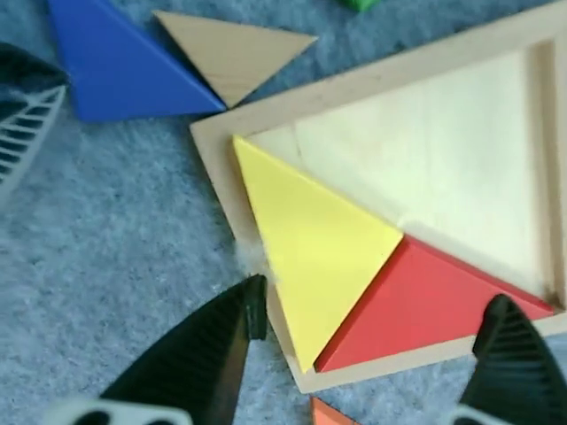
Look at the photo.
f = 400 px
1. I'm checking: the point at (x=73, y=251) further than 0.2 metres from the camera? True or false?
false
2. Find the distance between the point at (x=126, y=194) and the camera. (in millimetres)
144 millimetres, roughly.
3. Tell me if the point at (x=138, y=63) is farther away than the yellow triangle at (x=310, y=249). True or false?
false
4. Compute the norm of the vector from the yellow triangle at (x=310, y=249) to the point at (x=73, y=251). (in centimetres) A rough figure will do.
Around 9 centimetres, point to point.
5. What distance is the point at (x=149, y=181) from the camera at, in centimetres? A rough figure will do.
The point at (x=149, y=181) sits about 14 centimetres away.
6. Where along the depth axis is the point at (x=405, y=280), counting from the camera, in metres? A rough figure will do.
The point at (x=405, y=280) sits about 0.15 metres away.
